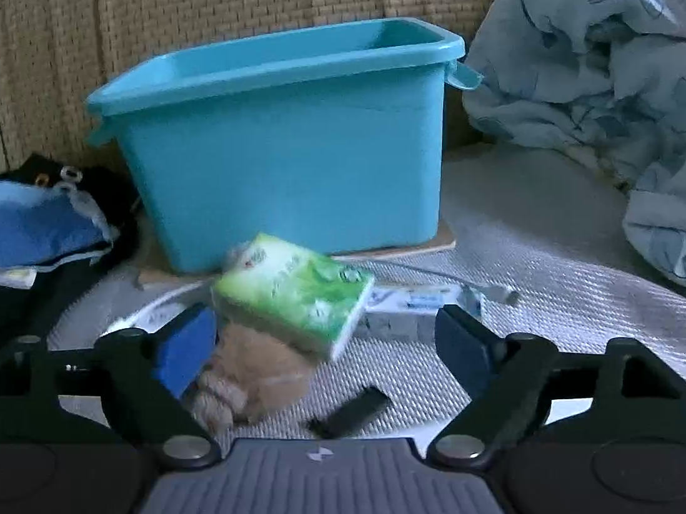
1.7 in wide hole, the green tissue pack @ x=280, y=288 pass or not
No
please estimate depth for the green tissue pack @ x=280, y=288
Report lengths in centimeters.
23.9 cm
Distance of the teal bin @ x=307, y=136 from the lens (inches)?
11.9 in
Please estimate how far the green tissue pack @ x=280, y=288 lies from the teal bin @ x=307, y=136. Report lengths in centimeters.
10.9 cm
